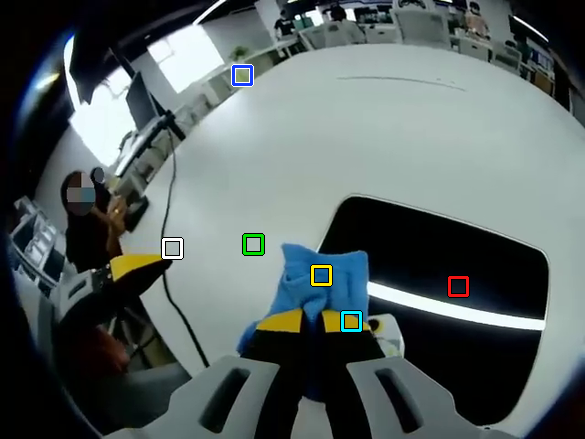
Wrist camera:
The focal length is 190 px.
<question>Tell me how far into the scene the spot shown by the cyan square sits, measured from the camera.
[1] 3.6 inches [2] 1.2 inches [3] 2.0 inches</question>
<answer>1</answer>
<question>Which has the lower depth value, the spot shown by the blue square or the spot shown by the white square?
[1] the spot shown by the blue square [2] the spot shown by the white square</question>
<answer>2</answer>
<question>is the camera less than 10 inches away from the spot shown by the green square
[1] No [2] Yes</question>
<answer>2</answer>
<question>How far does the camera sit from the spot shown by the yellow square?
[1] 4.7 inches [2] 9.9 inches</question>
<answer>1</answer>
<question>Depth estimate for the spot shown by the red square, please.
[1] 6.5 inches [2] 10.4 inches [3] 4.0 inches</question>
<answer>3</answer>
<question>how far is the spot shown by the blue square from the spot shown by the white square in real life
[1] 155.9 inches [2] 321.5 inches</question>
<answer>1</answer>
